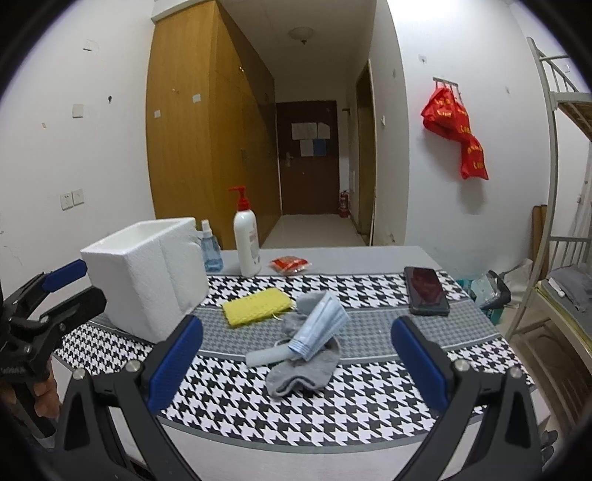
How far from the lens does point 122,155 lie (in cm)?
110.5

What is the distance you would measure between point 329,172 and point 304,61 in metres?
1.968

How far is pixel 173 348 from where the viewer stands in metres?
0.078

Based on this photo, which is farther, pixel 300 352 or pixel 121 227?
pixel 121 227

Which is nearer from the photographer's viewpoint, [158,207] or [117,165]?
[117,165]

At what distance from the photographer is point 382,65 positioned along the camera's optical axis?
1247mm

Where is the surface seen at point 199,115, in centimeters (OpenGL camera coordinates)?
(-66.8, 93.1, -124.7)

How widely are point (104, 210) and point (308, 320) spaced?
4.823 feet

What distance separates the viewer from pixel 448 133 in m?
0.986

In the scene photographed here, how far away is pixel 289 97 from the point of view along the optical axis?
3.255m

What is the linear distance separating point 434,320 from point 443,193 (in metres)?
1.228

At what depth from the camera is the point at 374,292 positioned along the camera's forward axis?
0.416 m

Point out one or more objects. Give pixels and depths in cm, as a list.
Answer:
- yellow sponge [257,306]: 37.2 cm
- blue face mask [320,326]: 26.7 cm
- pale roll [266,356]: 27.3 cm
- white pump bottle [247,241]: 46.8 cm
- red packet [291,265]: 49.7 cm
- grey sock [307,370]: 25.2 cm

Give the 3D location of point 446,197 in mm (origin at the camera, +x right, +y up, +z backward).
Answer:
(963, 348, -1203)

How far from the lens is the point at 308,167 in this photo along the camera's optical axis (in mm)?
3727

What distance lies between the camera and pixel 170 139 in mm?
1322

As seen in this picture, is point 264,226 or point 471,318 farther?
point 264,226

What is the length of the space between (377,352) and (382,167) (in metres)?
1.825
